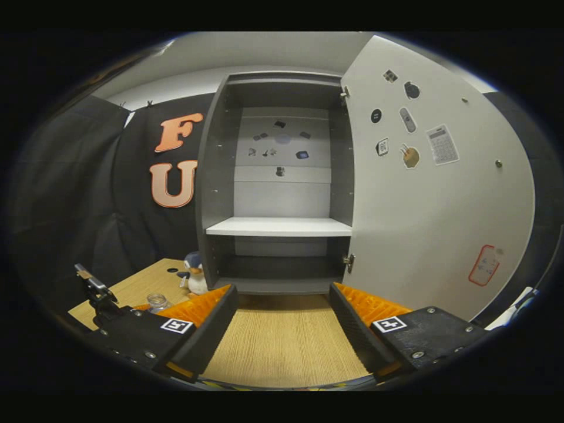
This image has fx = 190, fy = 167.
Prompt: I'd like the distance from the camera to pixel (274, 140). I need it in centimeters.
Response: approximately 61.2 cm

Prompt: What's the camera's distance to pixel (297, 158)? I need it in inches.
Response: approximately 24.3 in

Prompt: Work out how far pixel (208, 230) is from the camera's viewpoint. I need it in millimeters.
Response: approximately 372 mm

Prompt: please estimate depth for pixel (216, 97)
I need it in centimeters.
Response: approximately 35.1 cm

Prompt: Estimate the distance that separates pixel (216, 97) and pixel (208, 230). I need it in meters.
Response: approximately 0.358 m

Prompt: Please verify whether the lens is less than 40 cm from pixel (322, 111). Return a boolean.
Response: false

